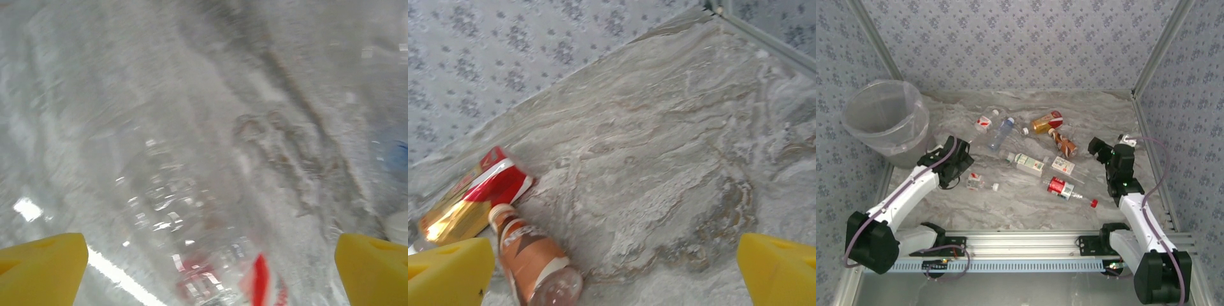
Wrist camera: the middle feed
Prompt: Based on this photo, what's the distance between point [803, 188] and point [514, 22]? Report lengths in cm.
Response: I'd say 48.4 cm.

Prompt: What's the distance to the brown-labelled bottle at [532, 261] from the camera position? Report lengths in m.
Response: Looks like 0.218 m.

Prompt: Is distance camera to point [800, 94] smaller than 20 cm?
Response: No.

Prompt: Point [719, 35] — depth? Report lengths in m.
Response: Somewhere near 0.392 m.

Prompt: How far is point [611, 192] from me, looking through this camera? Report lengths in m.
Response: 0.305 m from the camera.

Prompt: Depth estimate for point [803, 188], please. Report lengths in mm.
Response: Close to 225 mm.

